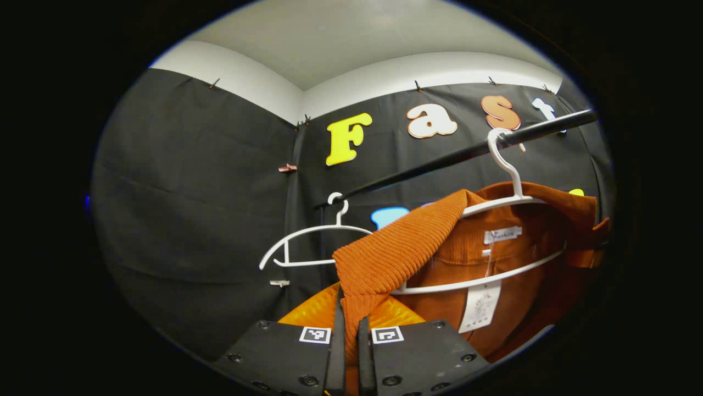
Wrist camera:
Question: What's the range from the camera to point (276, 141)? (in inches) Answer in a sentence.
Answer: The camera sees point (276, 141) at a depth of 37.9 inches.

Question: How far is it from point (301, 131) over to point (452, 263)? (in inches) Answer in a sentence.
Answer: The 3D distance between point (301, 131) and point (452, 263) comes to 47.7 inches.

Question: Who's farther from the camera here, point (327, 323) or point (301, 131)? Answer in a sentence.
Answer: Comparing how far point (327, 323) and point (301, 131) are from the camera, the farther is point (301, 131).

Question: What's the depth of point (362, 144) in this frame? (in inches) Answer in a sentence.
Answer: The depth of point (362, 144) is 32.3 inches.

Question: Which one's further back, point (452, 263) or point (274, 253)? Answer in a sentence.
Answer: Ranking point (452, 263) and point (274, 253) by depth, the farther comes out as point (274, 253).

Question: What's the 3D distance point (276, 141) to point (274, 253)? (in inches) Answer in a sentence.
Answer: The Euclidean distance from point (276, 141) to point (274, 253) measures 29.5 inches.

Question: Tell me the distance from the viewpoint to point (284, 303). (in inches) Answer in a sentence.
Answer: The z-distance from the camera to point (284, 303) is 30.6 inches.

